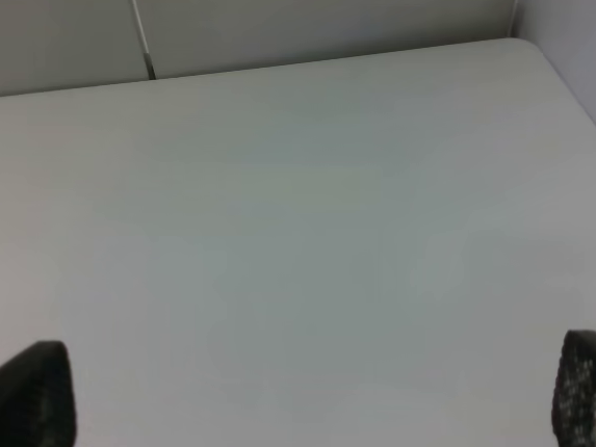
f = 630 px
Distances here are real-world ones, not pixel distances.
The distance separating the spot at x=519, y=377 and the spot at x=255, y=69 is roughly 41.8 centimetres.
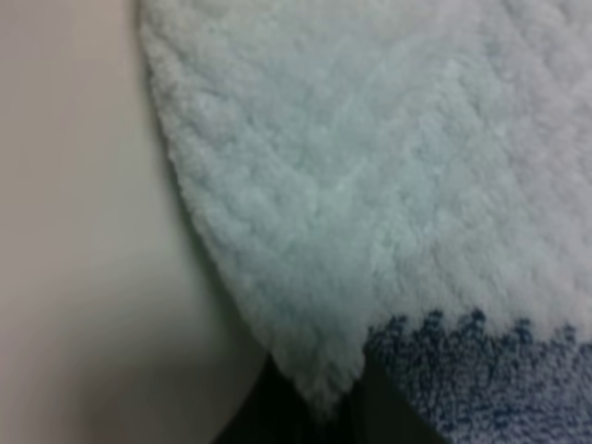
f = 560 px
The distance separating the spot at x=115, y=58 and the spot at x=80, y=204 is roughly 3.0 centimetres.
